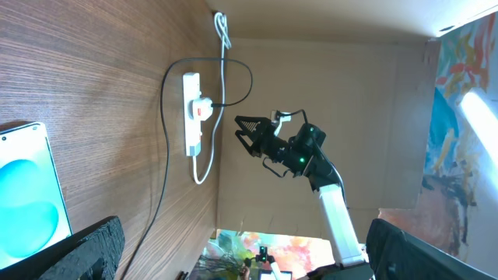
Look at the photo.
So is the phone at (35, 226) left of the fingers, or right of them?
left
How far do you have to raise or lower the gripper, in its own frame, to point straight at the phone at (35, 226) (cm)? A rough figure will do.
10 centimetres down
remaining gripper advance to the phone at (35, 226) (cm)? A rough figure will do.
approx. 10 centimetres
